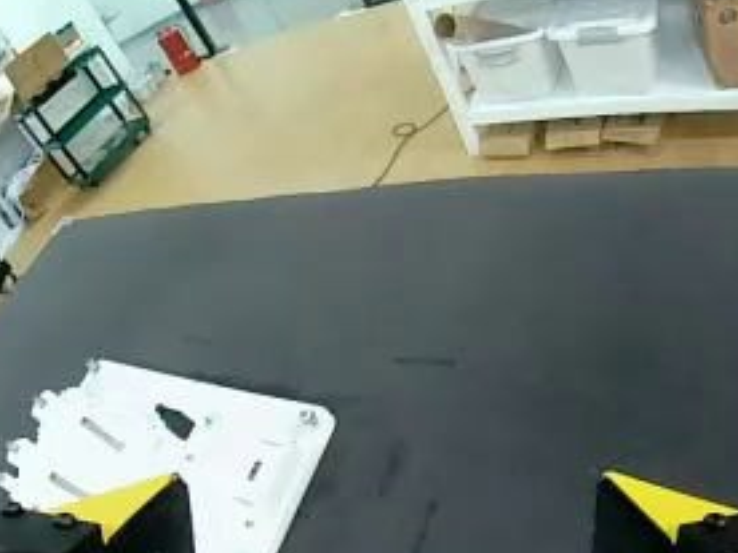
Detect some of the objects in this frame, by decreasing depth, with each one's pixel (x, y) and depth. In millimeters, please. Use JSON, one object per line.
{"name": "cardboard box", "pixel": [41, 62], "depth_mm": 2701}
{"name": "cardboard box", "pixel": [509, 140], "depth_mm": 1665}
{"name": "cardboard box", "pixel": [581, 132], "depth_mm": 1543}
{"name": "white storage bin", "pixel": [514, 68], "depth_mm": 1487}
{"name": "cardboard box", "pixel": [624, 129], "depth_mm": 1485}

